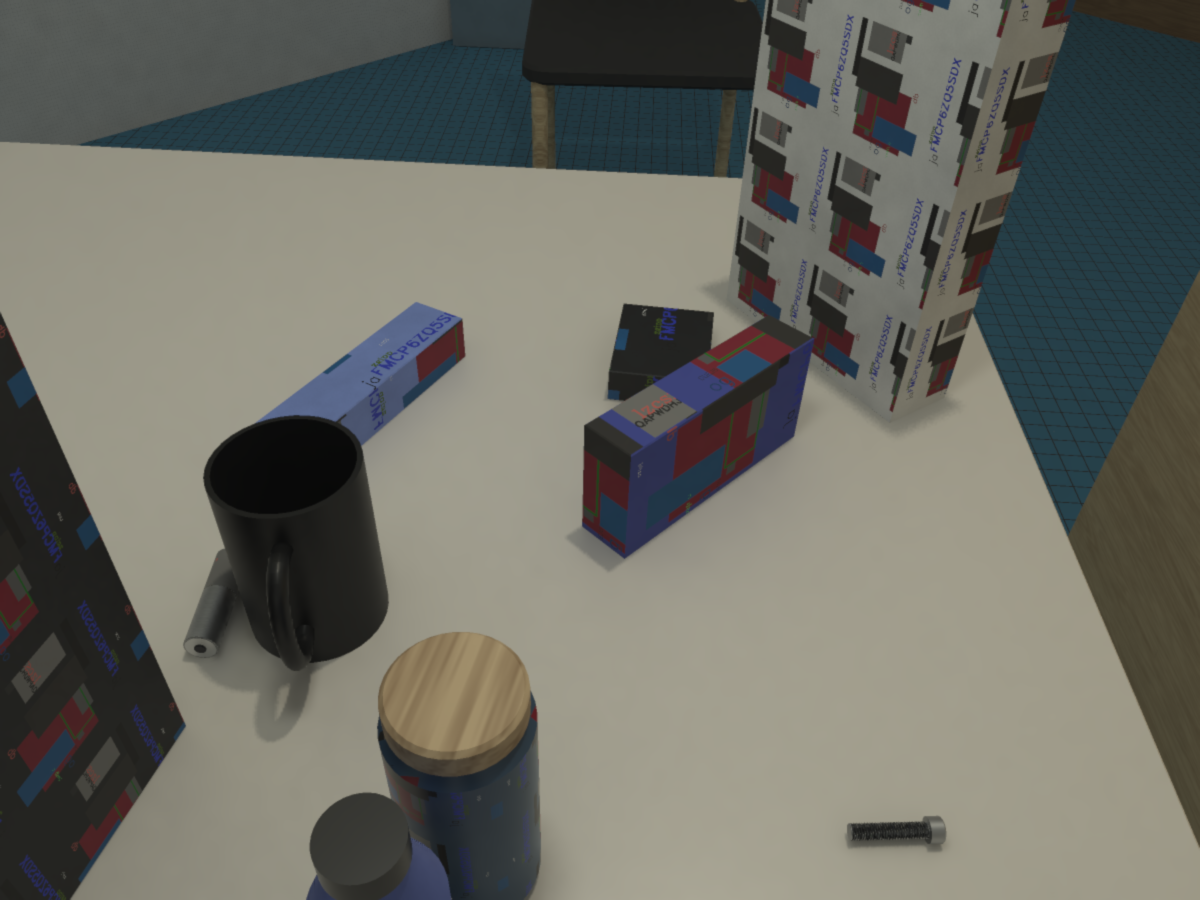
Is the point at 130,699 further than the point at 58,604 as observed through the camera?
Yes

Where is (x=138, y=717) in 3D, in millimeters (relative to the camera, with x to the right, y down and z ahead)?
(-216, 125, 454)

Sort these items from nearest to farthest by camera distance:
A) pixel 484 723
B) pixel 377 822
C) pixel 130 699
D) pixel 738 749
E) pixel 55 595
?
pixel 377 822 < pixel 484 723 < pixel 55 595 < pixel 130 699 < pixel 738 749

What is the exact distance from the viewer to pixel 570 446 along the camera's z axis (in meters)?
0.669

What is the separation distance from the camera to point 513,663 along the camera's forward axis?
367 millimetres

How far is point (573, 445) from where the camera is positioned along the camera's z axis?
67.0 centimetres

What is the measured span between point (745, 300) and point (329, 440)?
39.7 centimetres

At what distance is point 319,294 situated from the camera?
804 mm

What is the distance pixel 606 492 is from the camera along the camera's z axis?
571mm

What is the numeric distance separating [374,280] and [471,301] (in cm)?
9.0

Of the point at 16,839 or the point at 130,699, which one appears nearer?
the point at 16,839

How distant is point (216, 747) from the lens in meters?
0.488

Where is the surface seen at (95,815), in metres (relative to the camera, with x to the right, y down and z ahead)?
(-0.226, 0.164, 0.436)

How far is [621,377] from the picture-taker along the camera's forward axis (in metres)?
0.694

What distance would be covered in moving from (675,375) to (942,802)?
27.5 cm

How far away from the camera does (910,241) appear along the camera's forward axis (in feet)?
2.040

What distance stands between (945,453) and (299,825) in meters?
0.471
